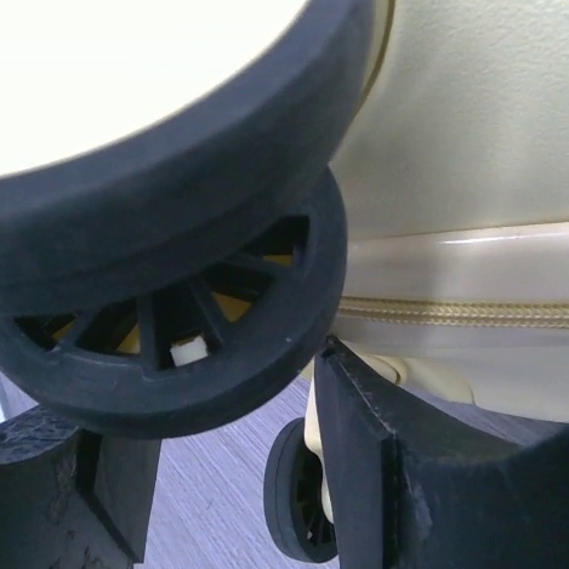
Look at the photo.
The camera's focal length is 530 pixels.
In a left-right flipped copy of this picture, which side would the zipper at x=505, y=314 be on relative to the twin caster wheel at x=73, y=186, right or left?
Left.
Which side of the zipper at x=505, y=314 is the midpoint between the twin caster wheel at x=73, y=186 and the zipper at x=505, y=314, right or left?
Left.
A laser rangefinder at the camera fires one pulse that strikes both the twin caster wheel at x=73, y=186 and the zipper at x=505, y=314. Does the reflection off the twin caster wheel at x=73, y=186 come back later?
No.
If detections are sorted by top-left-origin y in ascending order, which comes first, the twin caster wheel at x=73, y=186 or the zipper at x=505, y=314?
The twin caster wheel.
